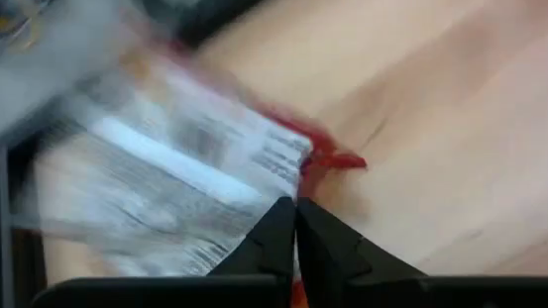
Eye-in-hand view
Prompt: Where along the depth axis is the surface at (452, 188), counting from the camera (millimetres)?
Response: Maybe 147 millimetres.

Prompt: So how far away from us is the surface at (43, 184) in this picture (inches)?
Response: It's about 8.3 inches away.

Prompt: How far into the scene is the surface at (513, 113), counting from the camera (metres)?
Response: The surface at (513, 113) sits about 0.155 metres away.

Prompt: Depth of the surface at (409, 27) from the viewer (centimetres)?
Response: I'd estimate 19.4 centimetres.

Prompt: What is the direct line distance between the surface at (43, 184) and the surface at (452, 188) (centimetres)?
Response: My estimate is 24.6 centimetres.

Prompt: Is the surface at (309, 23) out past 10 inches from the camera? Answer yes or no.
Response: No.

